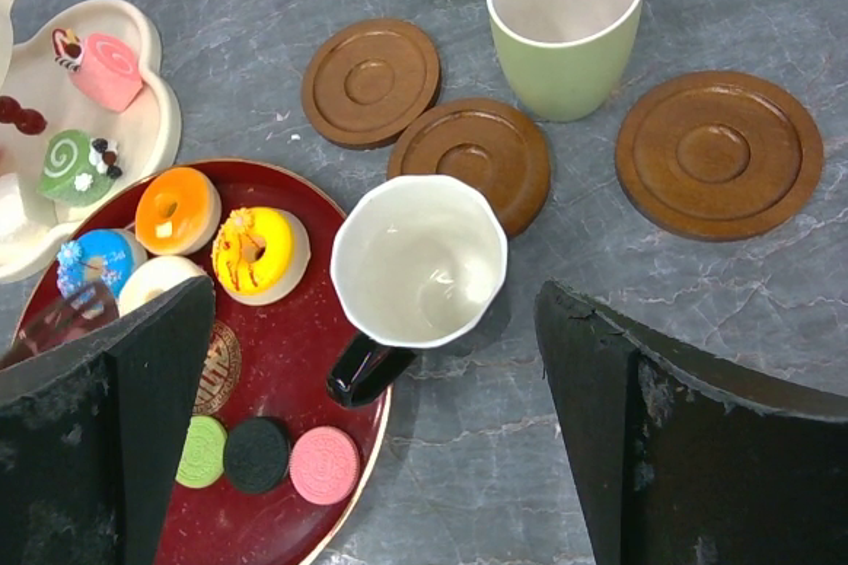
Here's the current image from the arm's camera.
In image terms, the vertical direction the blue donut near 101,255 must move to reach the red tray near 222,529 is down.
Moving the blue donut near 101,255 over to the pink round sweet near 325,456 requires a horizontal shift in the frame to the right.
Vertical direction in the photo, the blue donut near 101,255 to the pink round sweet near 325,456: down.
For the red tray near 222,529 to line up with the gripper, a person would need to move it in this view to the right.
